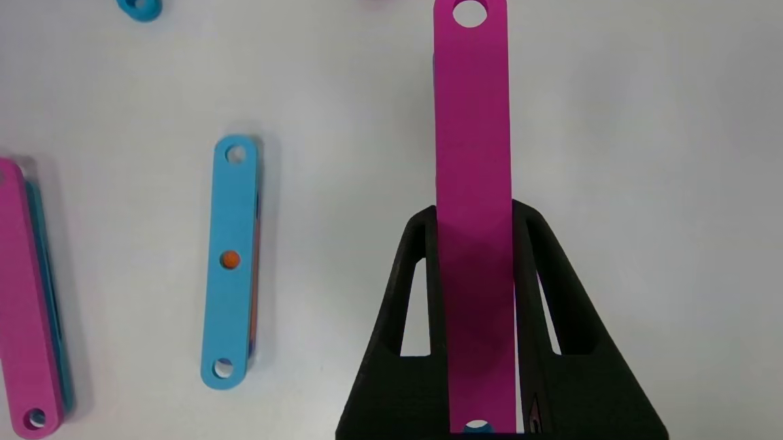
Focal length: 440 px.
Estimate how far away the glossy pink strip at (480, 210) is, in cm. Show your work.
Actual span ~ 2.1 cm
Endpoints: (436, 213), (512, 208)
Span in the image = sqrt((512 - 436)**2 + (213 - 208)**2) = 76 px
Distance = focal length * actual span / span in the image = 440 * 2.1 / 76 = 12.2 cm
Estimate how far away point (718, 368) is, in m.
0.235
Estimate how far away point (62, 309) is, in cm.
21.2
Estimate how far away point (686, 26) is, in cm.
24.9
